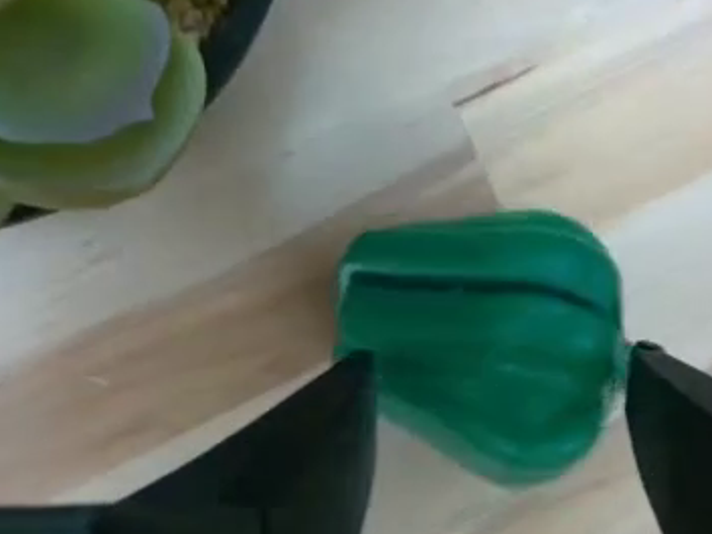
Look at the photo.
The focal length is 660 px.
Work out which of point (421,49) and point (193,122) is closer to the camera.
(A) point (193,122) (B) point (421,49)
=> A
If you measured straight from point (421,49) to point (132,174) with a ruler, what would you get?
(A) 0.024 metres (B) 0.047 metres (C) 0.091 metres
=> C
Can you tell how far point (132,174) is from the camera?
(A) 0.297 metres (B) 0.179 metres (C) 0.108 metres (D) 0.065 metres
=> D
